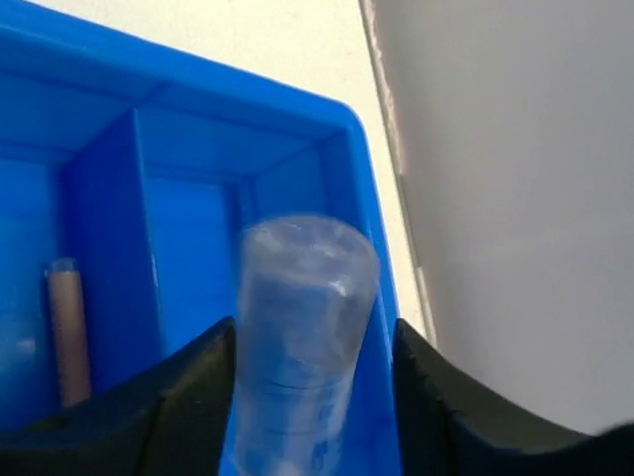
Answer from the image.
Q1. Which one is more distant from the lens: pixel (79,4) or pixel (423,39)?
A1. Pixel (423,39).

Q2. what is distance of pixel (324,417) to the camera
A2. 15.4 cm.

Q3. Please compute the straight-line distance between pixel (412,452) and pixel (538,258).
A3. 27.7 cm.

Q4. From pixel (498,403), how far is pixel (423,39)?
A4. 36.9 cm.

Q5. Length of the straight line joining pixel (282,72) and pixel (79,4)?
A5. 12.1 cm.

